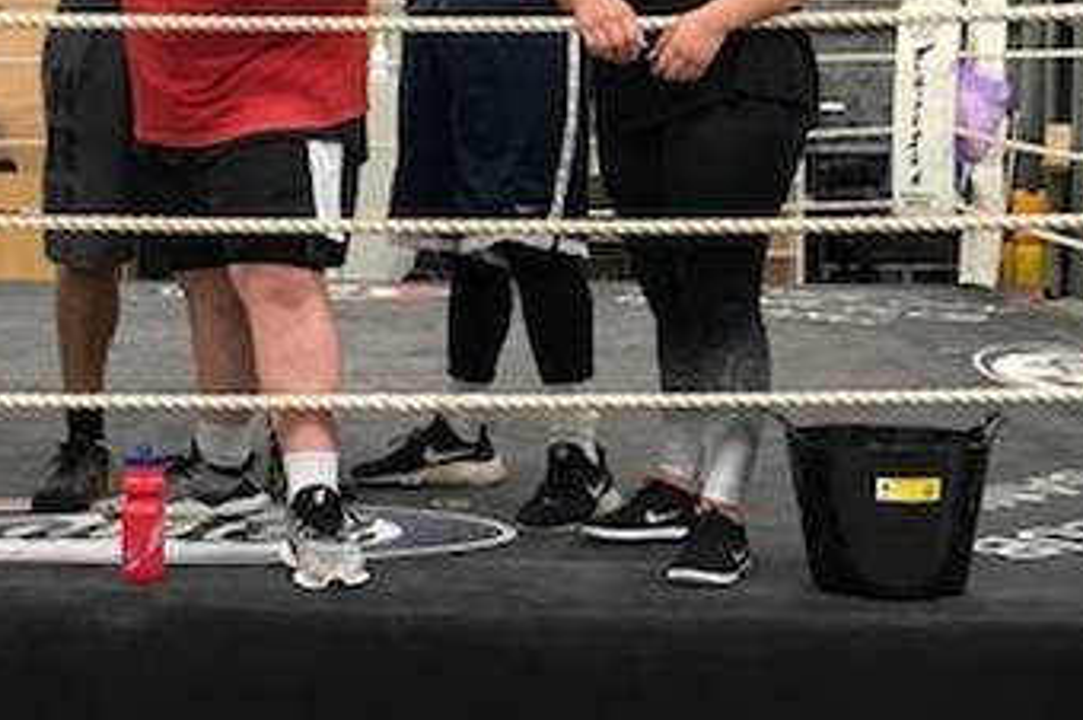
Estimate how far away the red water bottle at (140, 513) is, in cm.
241.4
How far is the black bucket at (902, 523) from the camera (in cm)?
232.2
